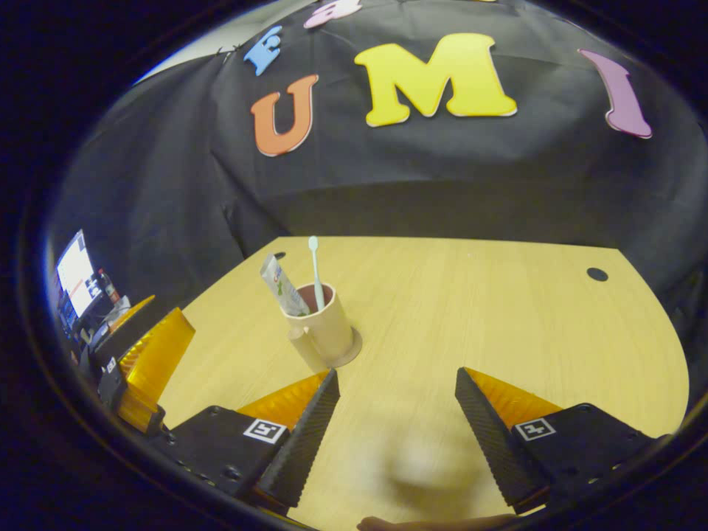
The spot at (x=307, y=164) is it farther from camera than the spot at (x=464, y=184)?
yes
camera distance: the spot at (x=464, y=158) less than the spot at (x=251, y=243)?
yes
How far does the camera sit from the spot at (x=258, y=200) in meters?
0.819 m
